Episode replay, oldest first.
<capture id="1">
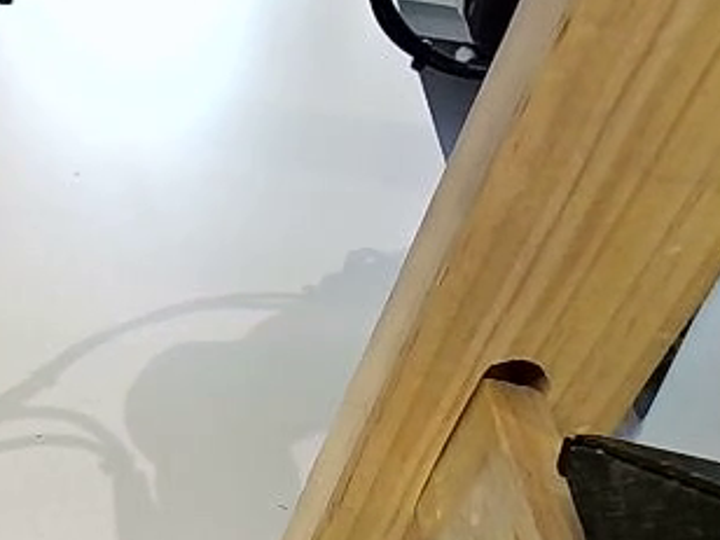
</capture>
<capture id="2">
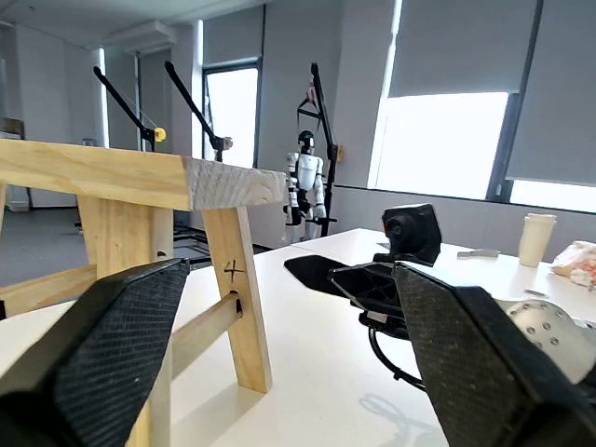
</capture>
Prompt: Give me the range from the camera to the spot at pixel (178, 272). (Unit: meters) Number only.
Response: 0.093

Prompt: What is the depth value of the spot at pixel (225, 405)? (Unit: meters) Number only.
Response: 0.286

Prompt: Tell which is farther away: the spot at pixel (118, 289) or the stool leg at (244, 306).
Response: stool leg at (244, 306)

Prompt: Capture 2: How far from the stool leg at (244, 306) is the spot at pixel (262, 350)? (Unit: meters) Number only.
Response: 0.053

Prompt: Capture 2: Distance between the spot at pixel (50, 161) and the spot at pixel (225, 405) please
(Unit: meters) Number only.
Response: 0.256

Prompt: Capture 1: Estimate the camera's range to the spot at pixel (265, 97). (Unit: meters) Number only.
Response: 0.465

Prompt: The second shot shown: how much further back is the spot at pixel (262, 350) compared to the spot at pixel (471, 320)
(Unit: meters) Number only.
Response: 0.229

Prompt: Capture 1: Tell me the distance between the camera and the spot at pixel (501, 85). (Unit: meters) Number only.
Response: 0.113

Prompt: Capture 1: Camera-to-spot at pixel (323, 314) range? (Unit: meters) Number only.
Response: 0.318

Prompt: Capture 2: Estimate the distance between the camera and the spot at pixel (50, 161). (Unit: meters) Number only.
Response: 0.139

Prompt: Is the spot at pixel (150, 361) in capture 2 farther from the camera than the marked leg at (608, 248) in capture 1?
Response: no

